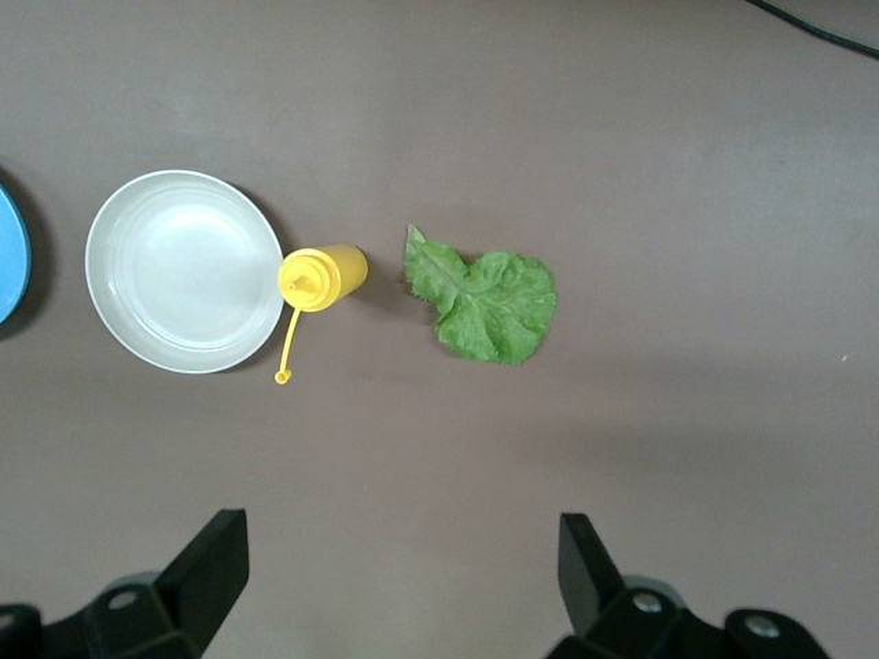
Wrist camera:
- With pixel x growing to the right, is the x of the green lettuce leaf at (484,306) minus the x of the yellow squeeze bottle at (323,275) positive or negative?
- positive
- If someone crossed the yellow squeeze bottle at (323,275) over to the gripper's opposite side, would it move right or left as seen by the camera?
- right
